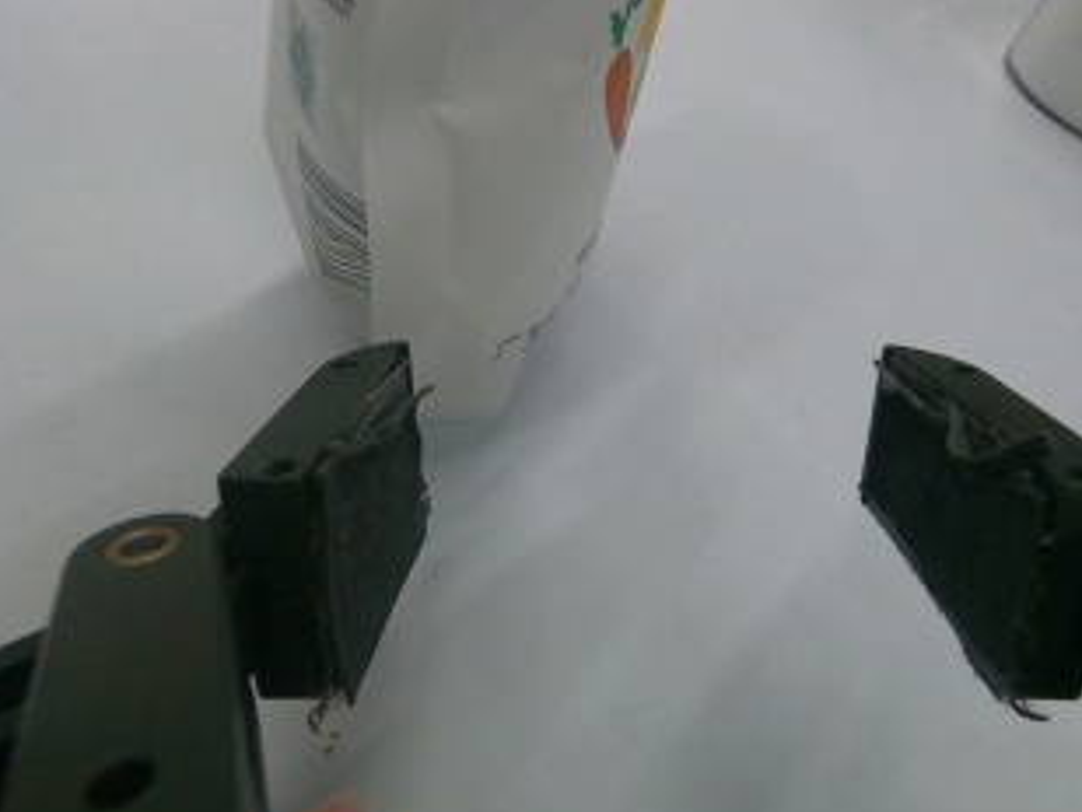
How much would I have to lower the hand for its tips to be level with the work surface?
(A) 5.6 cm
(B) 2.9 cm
B
